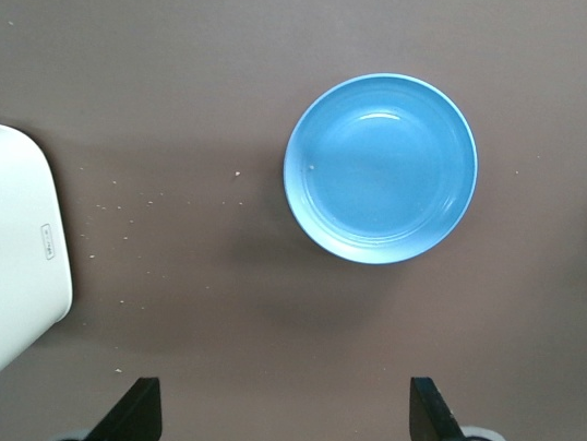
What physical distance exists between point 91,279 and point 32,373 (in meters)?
0.167

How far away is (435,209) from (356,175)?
0.095 meters

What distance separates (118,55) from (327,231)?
0.279 meters

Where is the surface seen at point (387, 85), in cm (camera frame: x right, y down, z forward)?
(9.3, -13.3, 41.4)

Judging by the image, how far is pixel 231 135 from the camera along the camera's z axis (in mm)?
450

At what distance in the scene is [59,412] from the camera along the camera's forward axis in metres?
0.573

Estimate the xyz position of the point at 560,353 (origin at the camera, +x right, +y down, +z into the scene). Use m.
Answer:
(0.341, 0.169, 0.518)

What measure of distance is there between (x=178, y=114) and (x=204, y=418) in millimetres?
397

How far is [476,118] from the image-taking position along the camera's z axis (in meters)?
0.434

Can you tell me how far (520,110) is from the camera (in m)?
0.430

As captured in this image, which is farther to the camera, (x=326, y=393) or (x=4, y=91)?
(x=326, y=393)

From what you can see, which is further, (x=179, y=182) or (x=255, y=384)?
(x=255, y=384)

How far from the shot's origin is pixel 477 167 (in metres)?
0.422

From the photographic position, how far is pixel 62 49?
0.430 meters

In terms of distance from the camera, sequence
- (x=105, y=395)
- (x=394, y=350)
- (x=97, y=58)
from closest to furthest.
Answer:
1. (x=97, y=58)
2. (x=394, y=350)
3. (x=105, y=395)

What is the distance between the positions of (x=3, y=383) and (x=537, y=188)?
0.701 meters

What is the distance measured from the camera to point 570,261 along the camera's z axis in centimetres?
47.9

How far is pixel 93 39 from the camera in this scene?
0.426 metres

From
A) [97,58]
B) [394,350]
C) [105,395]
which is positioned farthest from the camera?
[105,395]

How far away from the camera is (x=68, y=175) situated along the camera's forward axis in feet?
1.542

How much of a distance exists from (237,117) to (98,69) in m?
0.145

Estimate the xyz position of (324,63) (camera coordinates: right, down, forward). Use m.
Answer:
(0.032, -0.157, 0.425)

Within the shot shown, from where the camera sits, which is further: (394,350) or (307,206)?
(394,350)
